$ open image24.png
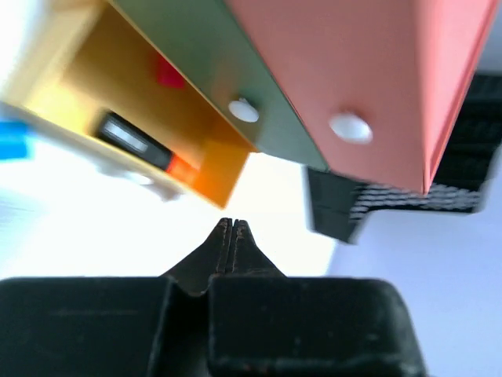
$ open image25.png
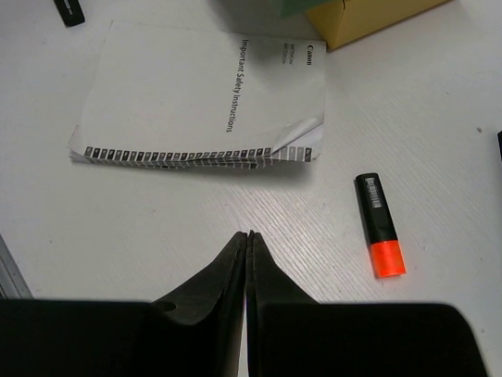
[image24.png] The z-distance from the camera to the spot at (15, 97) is 17 centimeters.
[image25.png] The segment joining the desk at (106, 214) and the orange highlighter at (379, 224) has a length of 27 centimeters.
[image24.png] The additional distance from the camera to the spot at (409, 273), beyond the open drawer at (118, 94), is 50 centimeters.
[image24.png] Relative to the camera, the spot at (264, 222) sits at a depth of 49 centimeters.
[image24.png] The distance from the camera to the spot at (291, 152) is 26 centimeters.
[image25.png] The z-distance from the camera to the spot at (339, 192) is 37 centimeters.
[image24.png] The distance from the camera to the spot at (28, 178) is 21 centimeters.
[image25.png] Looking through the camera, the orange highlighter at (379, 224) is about 35 centimeters away.
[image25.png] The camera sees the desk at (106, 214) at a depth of 36 centimeters.
